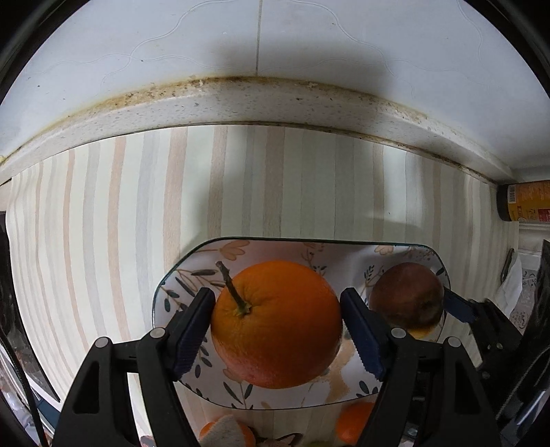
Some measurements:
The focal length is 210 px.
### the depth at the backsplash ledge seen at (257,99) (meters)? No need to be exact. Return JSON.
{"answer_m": 0.12}

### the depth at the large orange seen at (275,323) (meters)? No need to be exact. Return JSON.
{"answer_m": 0.08}

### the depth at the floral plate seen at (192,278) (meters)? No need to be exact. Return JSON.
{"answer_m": 0.14}

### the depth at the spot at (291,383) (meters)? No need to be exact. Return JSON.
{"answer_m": 0.08}

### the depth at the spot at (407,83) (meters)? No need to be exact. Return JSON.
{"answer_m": 0.09}

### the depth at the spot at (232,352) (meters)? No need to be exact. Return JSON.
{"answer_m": 0.08}

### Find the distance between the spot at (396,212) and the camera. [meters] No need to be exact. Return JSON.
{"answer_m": 0.18}

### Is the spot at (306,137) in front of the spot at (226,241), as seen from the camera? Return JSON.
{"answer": false}

